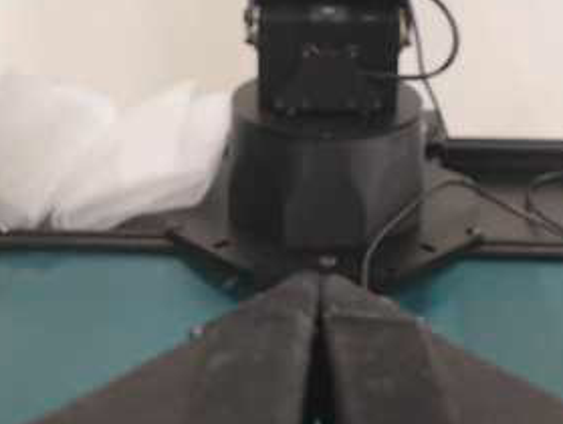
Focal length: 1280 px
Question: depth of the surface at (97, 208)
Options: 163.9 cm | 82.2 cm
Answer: 82.2 cm

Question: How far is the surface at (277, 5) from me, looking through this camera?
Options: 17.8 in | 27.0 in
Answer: 27.0 in

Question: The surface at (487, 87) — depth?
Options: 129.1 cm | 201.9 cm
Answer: 129.1 cm

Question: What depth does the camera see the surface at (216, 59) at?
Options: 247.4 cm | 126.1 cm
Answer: 126.1 cm

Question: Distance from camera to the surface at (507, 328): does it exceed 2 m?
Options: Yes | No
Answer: No

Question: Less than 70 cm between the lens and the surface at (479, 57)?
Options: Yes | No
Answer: No

